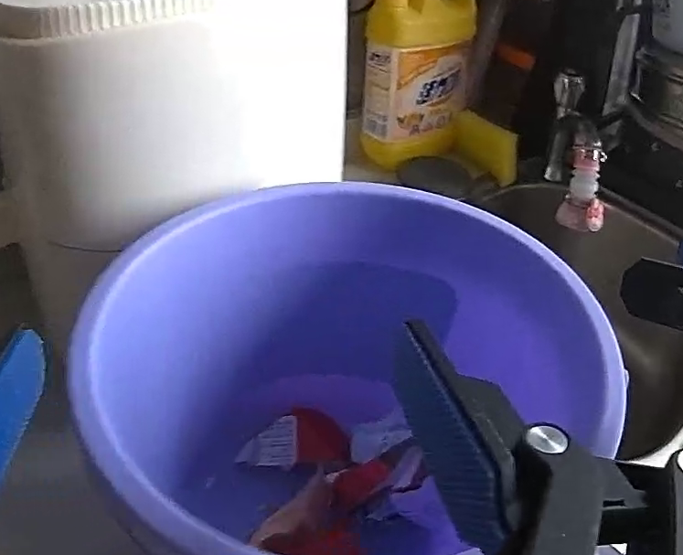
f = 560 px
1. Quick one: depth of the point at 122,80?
Its depth is about 8.4 in.
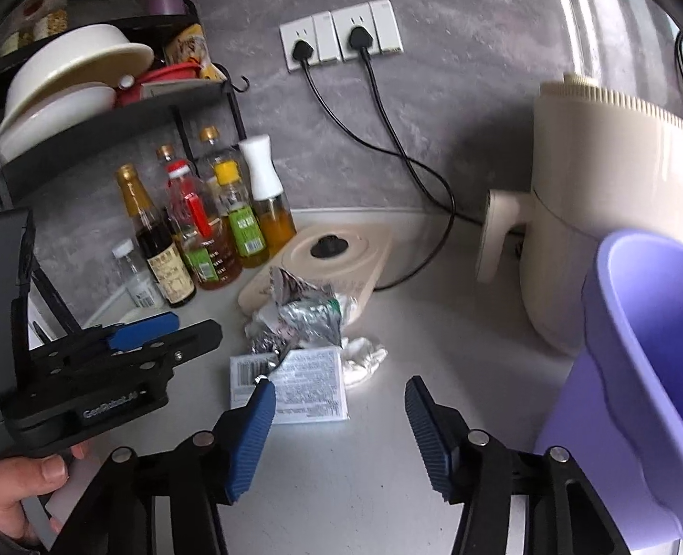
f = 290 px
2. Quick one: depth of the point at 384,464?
Its depth is about 7.6 in.
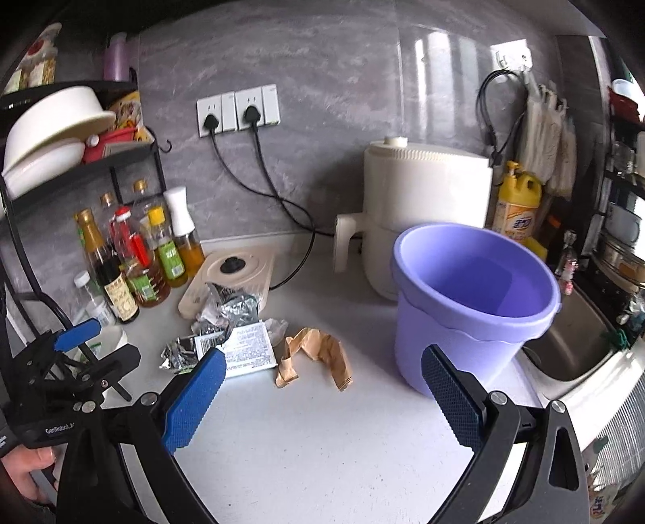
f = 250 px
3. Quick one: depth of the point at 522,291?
Its depth is about 9.3 in.
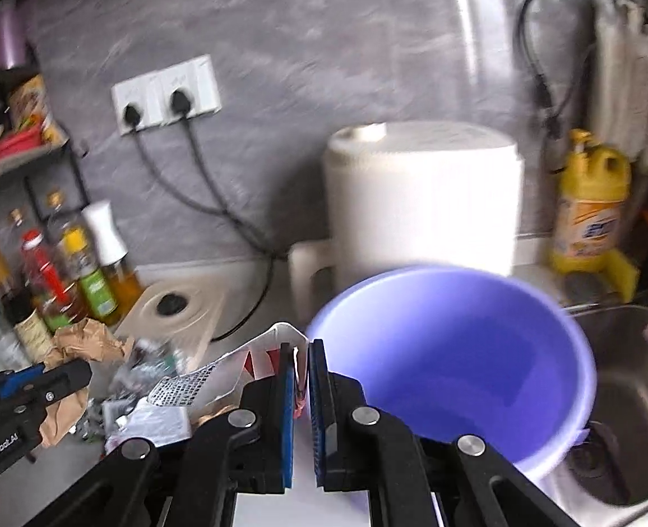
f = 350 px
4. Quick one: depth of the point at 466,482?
Its depth is about 2.2 in.
